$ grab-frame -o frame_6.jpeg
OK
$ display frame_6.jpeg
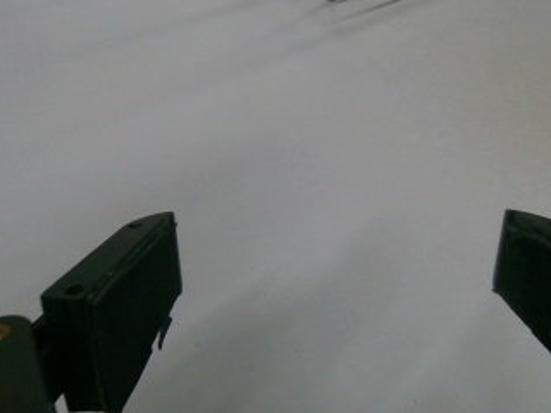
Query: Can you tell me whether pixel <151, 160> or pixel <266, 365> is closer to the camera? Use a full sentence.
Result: In the comparison between pixel <151, 160> and pixel <266, 365>, the closer to the camera is pixel <266, 365>.
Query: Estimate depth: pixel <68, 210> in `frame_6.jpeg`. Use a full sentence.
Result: Pixel <68, 210> in `frame_6.jpeg` has a depth from the camera of 15.6 cm.
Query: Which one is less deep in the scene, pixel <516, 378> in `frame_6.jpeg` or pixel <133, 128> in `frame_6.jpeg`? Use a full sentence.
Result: When pixel <516, 378> in `frame_6.jpeg` and pixel <133, 128> in `frame_6.jpeg` are compared by distance to the camera, the closer is pixel <516, 378> in `frame_6.jpeg`.
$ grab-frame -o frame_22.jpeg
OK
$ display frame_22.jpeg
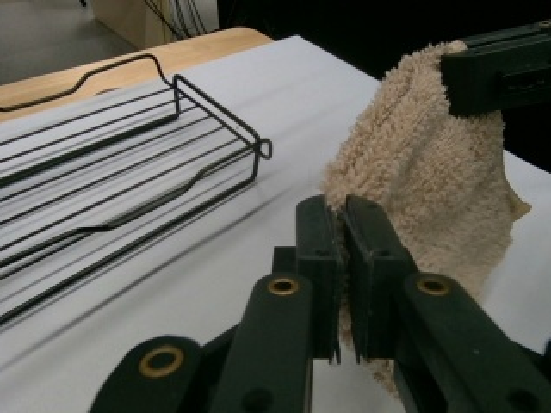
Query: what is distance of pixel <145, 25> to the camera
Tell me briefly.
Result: Measured from the camera, pixel <145, 25> is 156.5 cm away.
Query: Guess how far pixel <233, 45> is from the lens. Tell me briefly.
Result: The depth of pixel <233, 45> is 51.3 cm.
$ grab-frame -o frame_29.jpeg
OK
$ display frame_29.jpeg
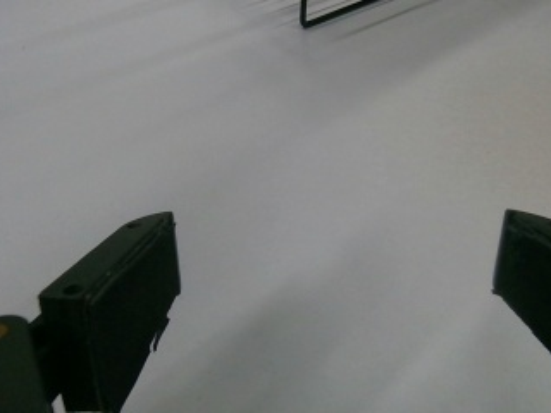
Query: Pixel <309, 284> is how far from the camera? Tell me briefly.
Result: The picture puts pixel <309, 284> at a depth of 15.1 cm.
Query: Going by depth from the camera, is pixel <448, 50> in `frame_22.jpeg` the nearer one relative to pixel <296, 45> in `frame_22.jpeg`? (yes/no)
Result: yes
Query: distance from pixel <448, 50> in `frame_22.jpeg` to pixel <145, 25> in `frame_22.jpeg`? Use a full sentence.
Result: Pixel <448, 50> in `frame_22.jpeg` and pixel <145, 25> in `frame_22.jpeg` sit about 169.0 cm from each other.
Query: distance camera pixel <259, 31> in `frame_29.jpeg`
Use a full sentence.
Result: Relative to the camera, pixel <259, 31> in `frame_29.jpeg` sits at a depth of 26.6 cm.
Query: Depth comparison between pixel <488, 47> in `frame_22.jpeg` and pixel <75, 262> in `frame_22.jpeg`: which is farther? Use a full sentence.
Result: Of pixel <488, 47> in `frame_22.jpeg` and pixel <75, 262> in `frame_22.jpeg`, the one with the larger depth is pixel <75, 262> in `frame_22.jpeg`.
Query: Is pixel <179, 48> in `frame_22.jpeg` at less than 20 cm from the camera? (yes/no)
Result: no
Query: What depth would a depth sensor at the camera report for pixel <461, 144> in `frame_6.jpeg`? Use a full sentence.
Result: From where the picture was taken, pixel <461, 144> in `frame_6.jpeg` is about 18.9 cm away.
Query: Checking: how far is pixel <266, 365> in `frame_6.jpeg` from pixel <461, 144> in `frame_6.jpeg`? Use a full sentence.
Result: distance from pixel <266, 365> in `frame_6.jpeg` to pixel <461, 144> in `frame_6.jpeg` is roughly 14.8 cm
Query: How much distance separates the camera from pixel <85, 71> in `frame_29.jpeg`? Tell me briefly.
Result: Pixel <85, 71> in `frame_29.jpeg` appears at a camera distance of 23.6 cm.
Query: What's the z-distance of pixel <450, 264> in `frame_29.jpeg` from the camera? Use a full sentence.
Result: The z-distance from the camera to pixel <450, 264> in `frame_29.jpeg` is 15.6 cm.
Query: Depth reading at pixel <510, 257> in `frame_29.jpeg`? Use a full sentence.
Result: Looking through the camera, pixel <510, 257> in `frame_29.jpeg` is about 8.4 cm away.
